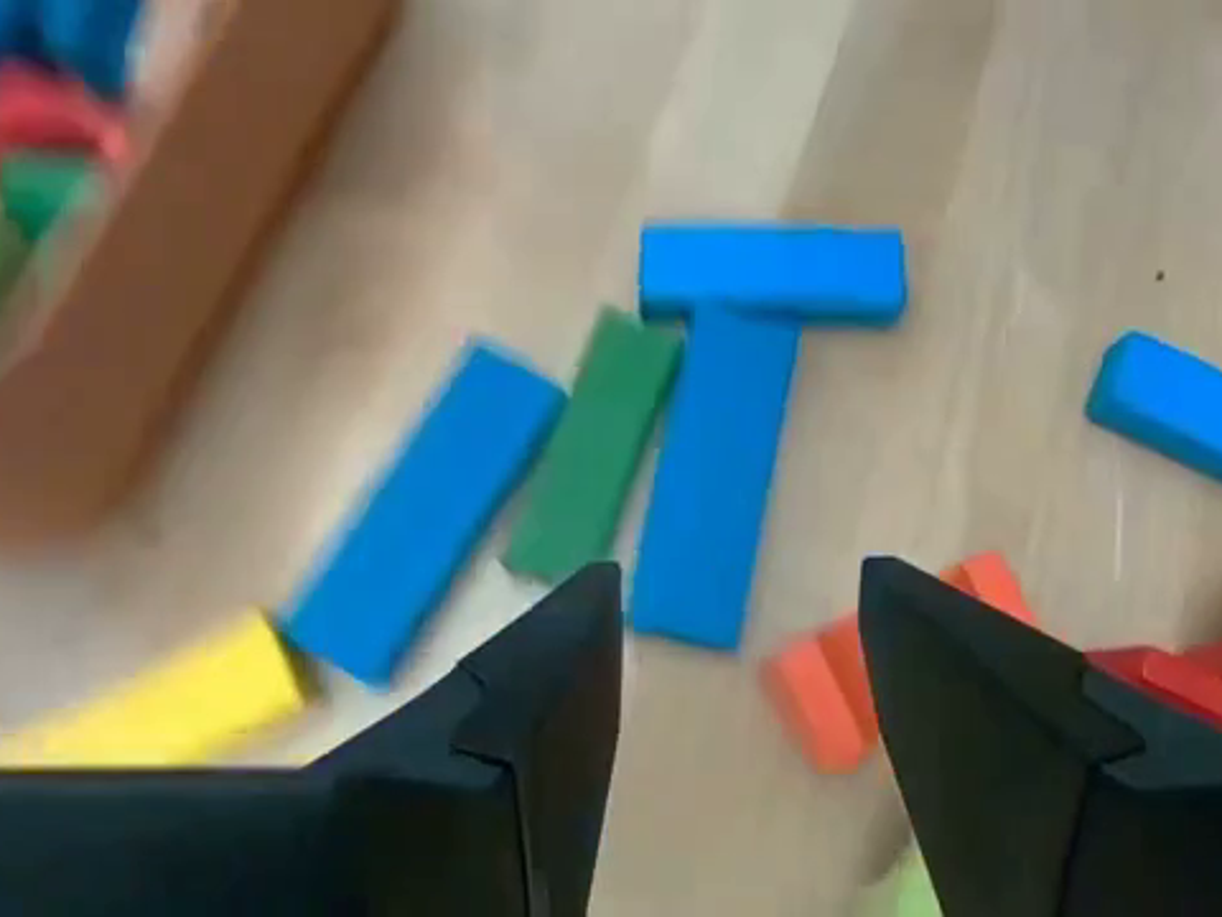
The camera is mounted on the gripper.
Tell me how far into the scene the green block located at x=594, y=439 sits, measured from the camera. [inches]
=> Looks like 8.7 in.
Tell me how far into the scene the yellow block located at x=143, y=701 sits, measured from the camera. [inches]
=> Looks like 7.7 in.
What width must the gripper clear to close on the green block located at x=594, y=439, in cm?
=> I'd say 2.5 cm.
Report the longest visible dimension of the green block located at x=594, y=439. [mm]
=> I'd put the green block located at x=594, y=439 at 76 mm.
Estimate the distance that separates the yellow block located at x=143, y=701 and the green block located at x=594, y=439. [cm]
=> That's roughly 12.7 cm.
